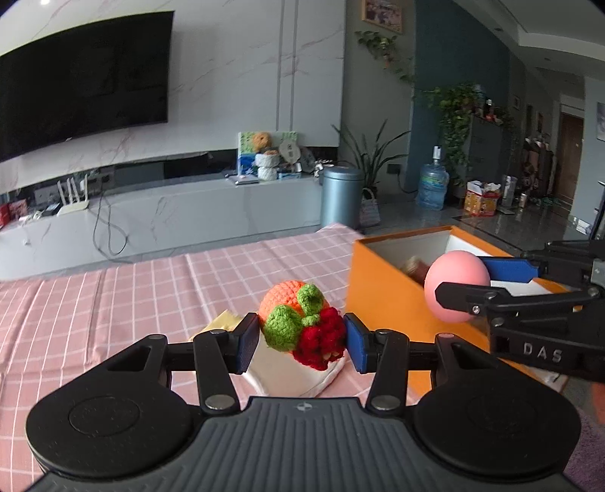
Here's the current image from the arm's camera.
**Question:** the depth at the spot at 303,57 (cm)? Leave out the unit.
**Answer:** 156

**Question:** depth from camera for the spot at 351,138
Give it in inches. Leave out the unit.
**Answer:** 79

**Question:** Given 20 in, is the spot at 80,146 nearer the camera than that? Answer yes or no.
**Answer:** no

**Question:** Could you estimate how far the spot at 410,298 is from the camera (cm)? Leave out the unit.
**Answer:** 27

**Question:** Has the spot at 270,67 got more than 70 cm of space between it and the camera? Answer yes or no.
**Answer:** yes

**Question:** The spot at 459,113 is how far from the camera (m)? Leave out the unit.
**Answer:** 2.15

